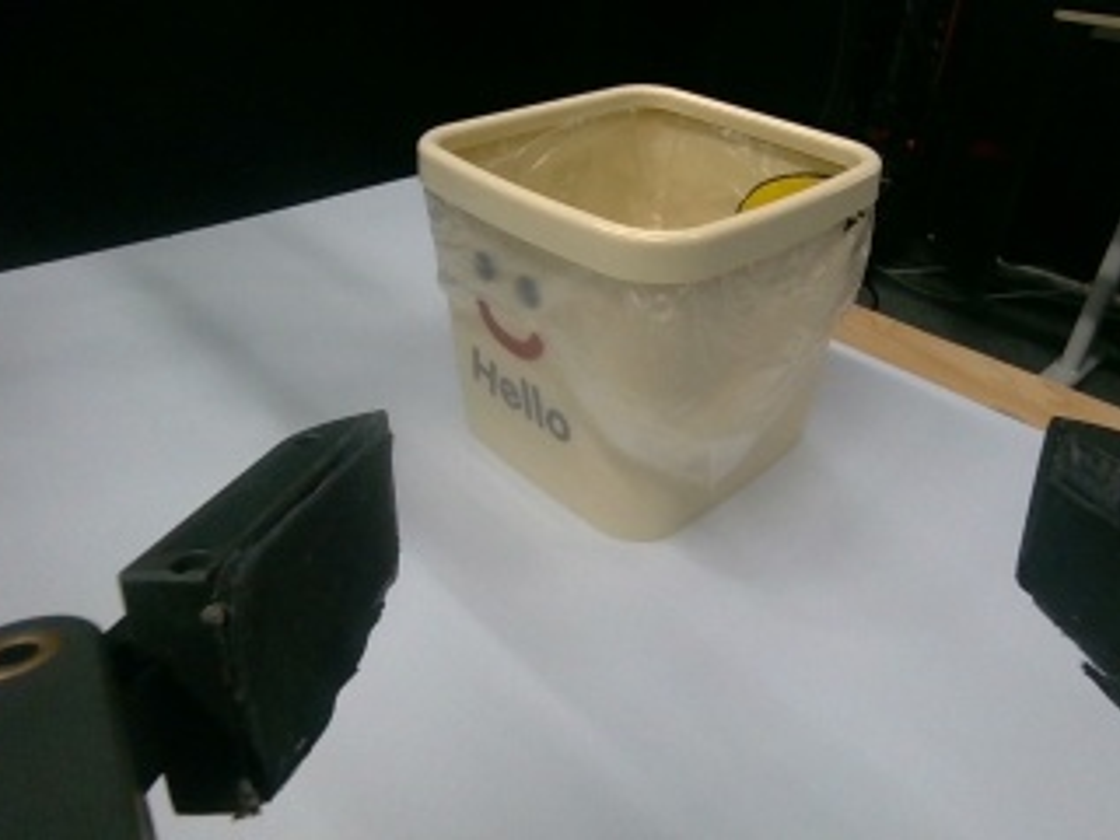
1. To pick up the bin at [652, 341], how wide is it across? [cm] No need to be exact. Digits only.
19
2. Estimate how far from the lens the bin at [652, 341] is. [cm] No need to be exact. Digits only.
27
